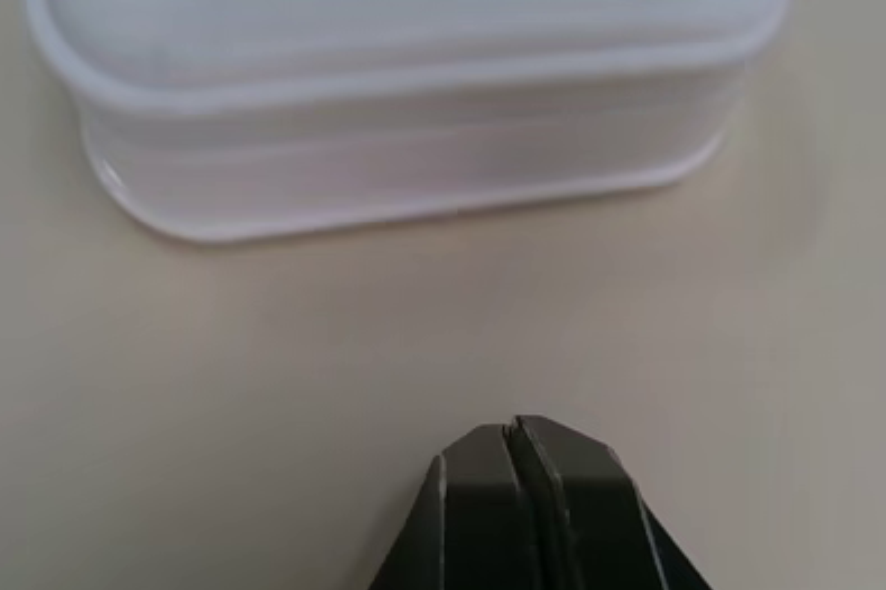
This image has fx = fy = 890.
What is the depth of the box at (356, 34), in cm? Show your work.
Physical size ≈ 7.6 cm
Endpoints: (32, 34), (772, 34)
Size in the image = 772 - 32 = 740 px
Depth = focal length * physical size / size in the image = 890 * 7.6 / 740 = 9.1 cm
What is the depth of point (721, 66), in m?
0.095
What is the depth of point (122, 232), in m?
0.108
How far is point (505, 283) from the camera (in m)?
0.109
